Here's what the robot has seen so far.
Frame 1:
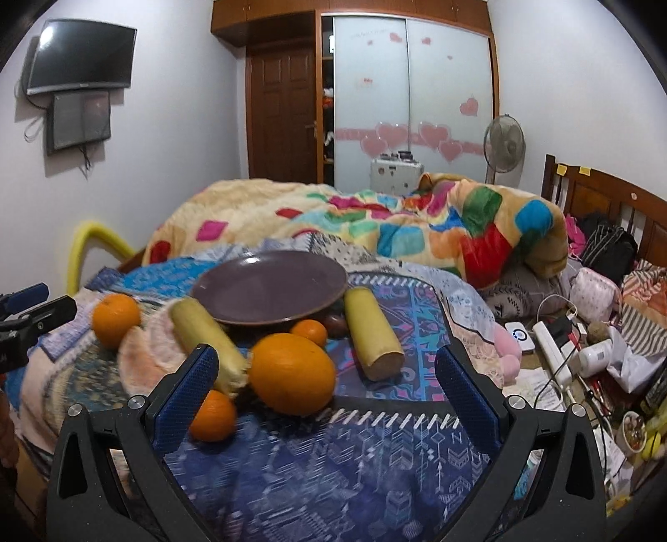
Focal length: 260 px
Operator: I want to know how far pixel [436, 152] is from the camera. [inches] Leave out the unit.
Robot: 70.9
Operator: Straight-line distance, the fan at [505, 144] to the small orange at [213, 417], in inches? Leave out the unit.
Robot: 75.8
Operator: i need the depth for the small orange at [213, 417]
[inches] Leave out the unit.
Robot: 5.2
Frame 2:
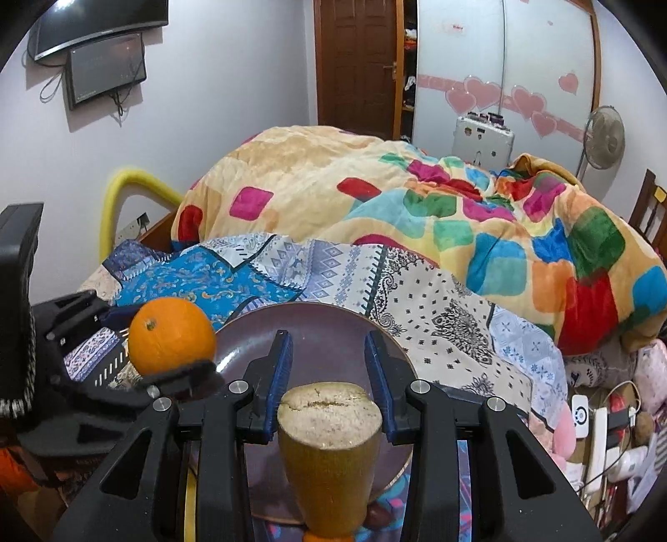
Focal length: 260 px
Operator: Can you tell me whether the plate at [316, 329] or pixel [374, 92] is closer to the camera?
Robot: plate at [316, 329]
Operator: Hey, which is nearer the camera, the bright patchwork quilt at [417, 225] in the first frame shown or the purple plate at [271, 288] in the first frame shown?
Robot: purple plate
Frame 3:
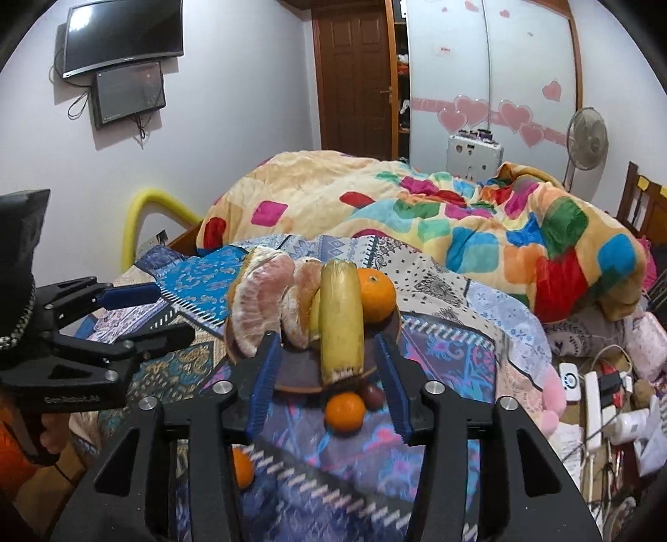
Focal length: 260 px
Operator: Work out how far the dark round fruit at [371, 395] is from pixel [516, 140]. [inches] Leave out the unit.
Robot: 81.5
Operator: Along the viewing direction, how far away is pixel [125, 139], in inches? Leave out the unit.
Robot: 33.1
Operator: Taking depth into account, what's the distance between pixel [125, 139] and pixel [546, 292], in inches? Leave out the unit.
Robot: 65.4
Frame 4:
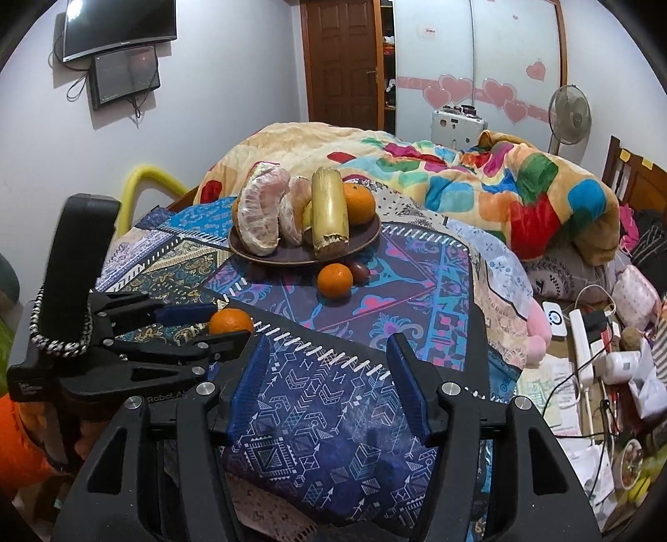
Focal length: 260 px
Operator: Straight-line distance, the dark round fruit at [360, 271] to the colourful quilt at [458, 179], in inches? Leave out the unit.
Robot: 20.1
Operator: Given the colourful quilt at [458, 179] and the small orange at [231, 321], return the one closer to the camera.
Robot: small orange
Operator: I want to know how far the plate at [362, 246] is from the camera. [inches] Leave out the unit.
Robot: 10.6
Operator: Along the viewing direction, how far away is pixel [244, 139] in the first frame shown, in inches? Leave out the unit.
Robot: 98.6
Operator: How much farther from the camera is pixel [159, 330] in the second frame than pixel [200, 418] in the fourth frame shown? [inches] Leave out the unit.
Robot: 2.8
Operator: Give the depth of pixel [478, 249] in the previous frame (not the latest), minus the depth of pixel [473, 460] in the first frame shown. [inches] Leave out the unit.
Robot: 14.2
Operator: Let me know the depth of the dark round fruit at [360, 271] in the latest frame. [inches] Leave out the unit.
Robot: 10.0
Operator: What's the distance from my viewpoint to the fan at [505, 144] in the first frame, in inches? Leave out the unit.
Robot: 48.5
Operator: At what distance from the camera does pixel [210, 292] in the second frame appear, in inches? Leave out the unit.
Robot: 11.2
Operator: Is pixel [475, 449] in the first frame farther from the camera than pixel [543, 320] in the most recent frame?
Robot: nope
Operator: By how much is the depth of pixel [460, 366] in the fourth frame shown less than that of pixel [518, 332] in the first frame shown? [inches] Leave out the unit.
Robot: 11.9
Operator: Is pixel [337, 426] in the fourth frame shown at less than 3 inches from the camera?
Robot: nope
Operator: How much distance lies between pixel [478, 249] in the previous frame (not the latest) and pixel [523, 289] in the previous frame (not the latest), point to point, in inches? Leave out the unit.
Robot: 5.2
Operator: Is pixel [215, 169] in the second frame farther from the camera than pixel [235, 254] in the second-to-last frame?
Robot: yep
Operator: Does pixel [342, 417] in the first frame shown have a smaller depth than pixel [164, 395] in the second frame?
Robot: nope
